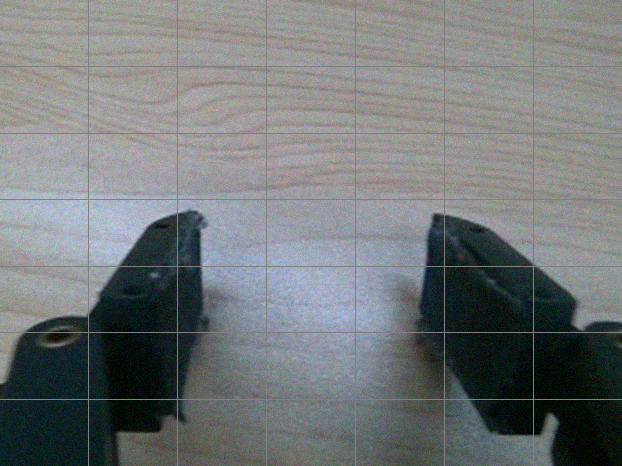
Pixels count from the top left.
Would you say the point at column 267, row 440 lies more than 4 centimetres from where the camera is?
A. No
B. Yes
B
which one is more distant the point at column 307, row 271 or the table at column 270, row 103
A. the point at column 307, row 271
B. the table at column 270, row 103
B
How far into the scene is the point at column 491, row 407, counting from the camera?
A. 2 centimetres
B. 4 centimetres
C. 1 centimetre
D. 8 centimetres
D
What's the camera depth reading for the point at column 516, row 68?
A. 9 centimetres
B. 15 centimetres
B
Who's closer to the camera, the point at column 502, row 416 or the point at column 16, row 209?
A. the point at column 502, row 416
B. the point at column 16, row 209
A
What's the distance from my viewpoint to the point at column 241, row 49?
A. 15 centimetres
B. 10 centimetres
A
